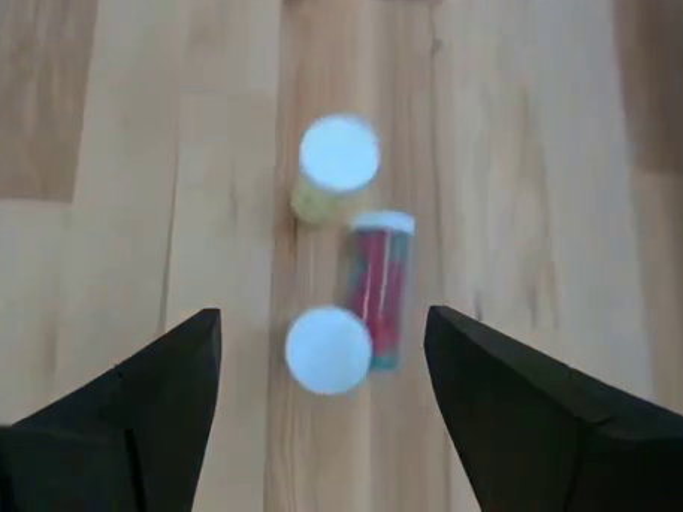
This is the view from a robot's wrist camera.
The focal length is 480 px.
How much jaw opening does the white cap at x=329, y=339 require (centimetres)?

3 centimetres

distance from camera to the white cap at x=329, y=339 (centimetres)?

15 centimetres

